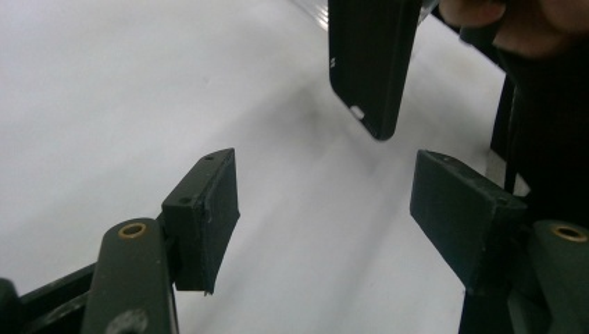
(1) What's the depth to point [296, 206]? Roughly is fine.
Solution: 20 cm
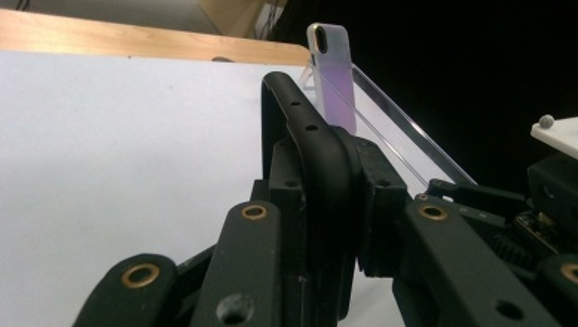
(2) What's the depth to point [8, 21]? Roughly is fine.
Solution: 33 cm
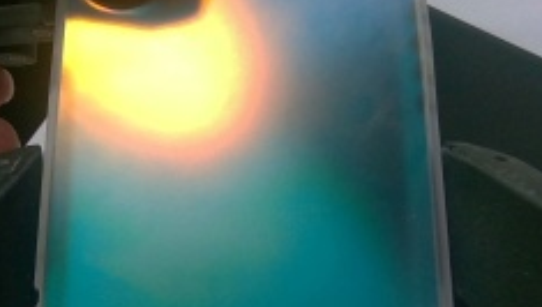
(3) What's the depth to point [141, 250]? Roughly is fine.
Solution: 8 cm
